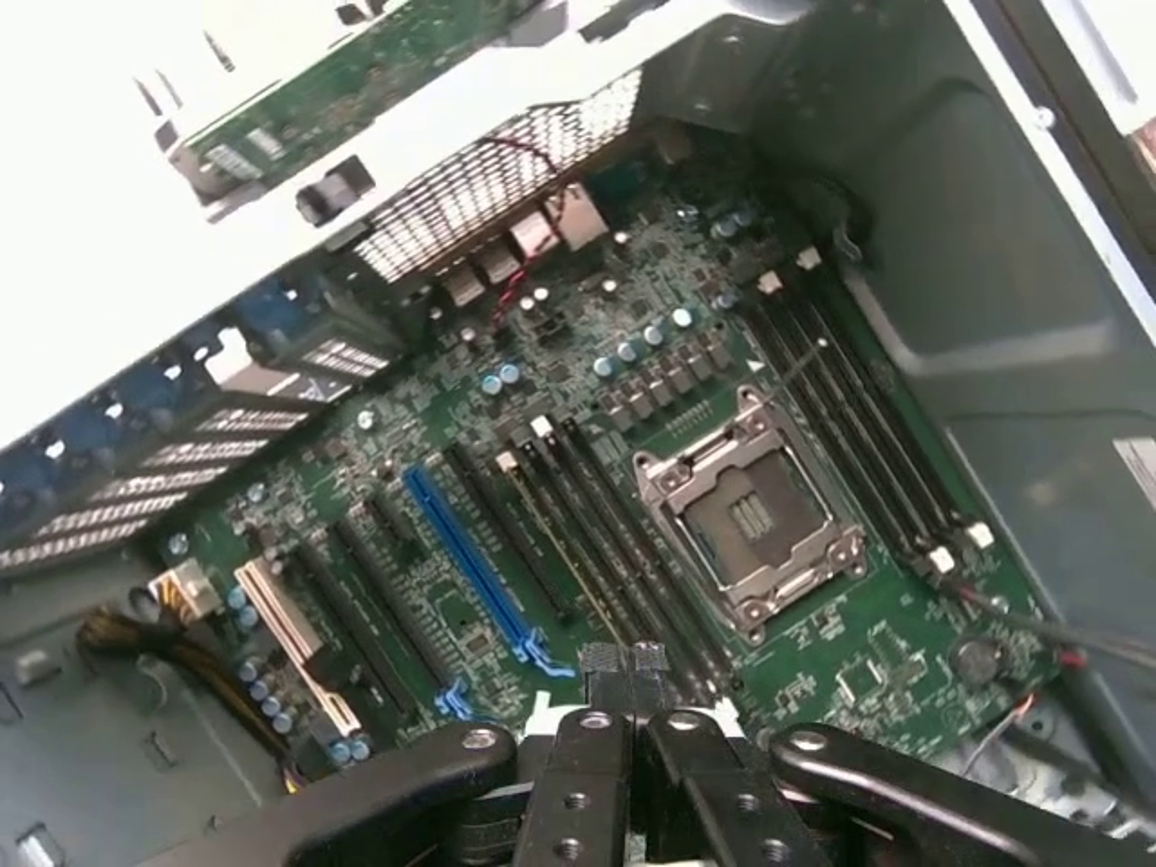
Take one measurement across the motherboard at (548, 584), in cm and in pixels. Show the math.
True span: about 32.1 cm
Opposite edges: (287, 737), (901, 379)
Apparent span = sqrt((901 - 287)^2 + (737 - 379)^2) = 711 px
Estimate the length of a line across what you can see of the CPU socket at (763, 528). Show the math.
True span: about 8.2 cm
Opposite edges: (705, 439), (804, 592)
Apparent span = sqrt((804 - 705)^2 + (592 - 439)^2) = 182 px
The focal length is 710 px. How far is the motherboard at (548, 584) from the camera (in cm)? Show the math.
Depth = focal length * true span / apparent span = 710 * 32.1 / 711 = 32.1 cm
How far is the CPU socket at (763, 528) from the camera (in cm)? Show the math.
Depth = focal length * true span / apparent span = 710 * 8.2 / 182 = 32.0 cm
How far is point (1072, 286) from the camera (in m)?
0.20
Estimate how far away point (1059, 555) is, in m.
0.29
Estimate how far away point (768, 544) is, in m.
0.32
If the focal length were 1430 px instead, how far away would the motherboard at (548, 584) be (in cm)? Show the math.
Depth = focal length * true span / apparent span = 1430 * 32.1 / 711 = 64.6 cm
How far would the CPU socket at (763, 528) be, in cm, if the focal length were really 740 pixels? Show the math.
Depth = focal length * true span / apparent span = 740 * 8.2 / 182 = 33.3 cm
